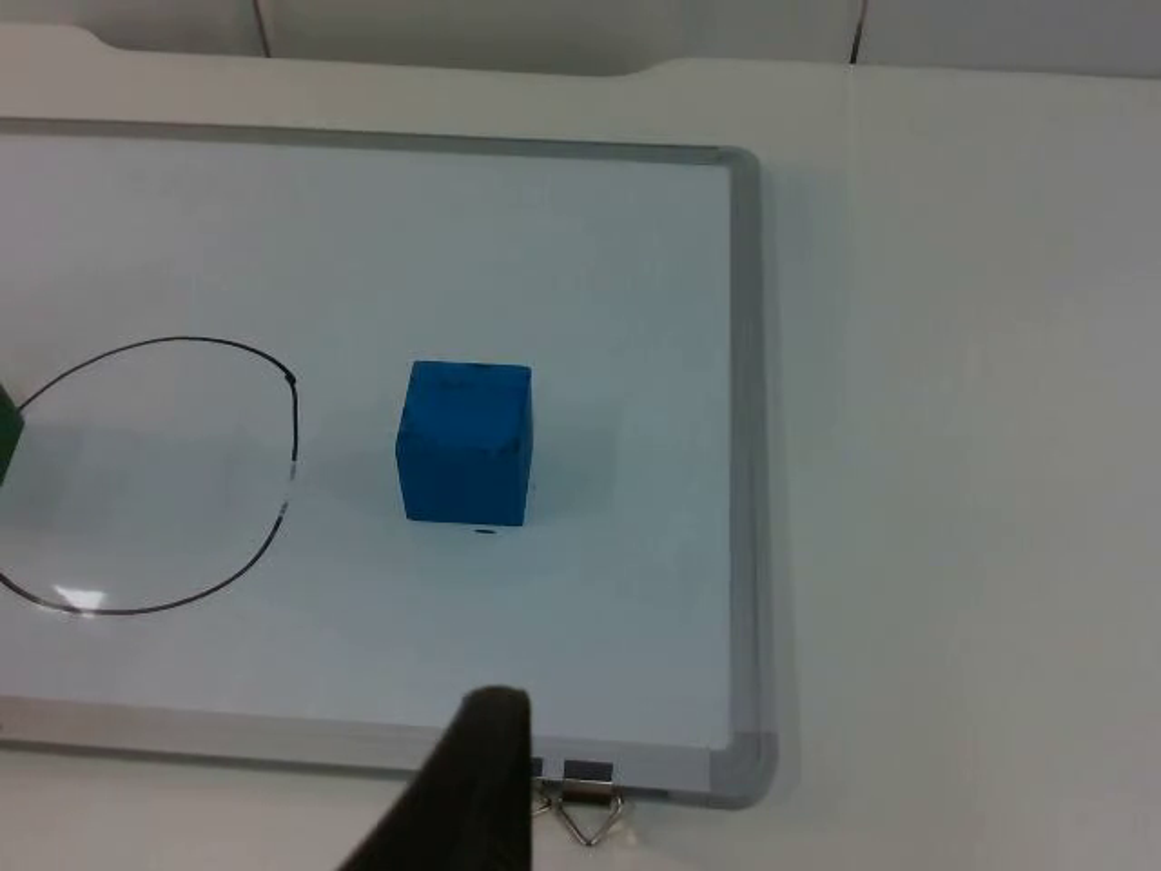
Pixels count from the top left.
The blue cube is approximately 54 mm in width.
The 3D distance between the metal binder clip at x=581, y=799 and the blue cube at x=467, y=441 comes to 141 mm.
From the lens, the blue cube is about 431 mm away.
